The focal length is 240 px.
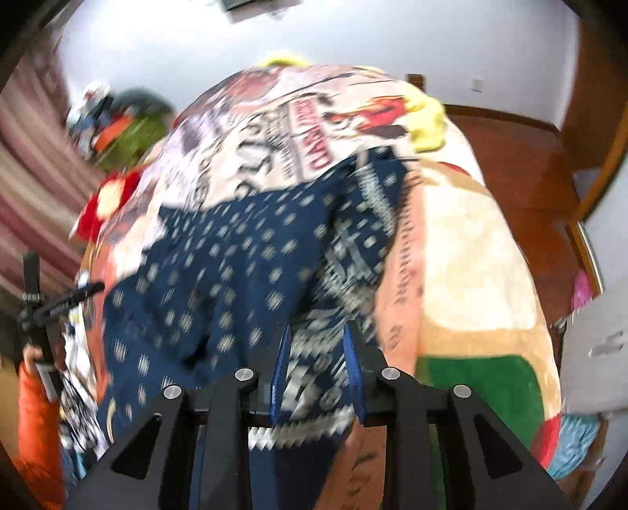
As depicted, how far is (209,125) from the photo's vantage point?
573 mm

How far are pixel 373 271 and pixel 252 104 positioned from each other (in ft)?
2.079

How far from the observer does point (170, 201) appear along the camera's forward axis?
481 mm

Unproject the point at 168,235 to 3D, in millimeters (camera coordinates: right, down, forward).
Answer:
(-244, -48, 343)

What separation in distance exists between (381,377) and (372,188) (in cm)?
19.4

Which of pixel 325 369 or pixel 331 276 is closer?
pixel 325 369

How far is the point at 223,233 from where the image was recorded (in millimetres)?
280

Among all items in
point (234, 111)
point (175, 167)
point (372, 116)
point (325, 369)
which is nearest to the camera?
point (325, 369)

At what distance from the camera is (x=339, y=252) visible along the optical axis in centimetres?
22.9

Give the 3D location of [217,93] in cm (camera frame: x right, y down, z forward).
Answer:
(-34.1, -58.6, 62.2)

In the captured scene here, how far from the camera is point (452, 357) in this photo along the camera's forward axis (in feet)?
0.518

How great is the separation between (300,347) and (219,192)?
342mm

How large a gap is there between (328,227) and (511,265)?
215mm

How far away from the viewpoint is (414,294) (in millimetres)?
202

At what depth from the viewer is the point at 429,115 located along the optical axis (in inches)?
14.85

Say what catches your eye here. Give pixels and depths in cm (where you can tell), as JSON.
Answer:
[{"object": "sweater", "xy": [220, 275]}, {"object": "blanket", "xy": [471, 255], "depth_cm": 21.3}, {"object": "yellow cloth", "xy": [428, 118], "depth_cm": 37.5}]

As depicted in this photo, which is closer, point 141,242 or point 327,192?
point 327,192

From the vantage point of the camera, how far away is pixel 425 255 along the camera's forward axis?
0.715 feet
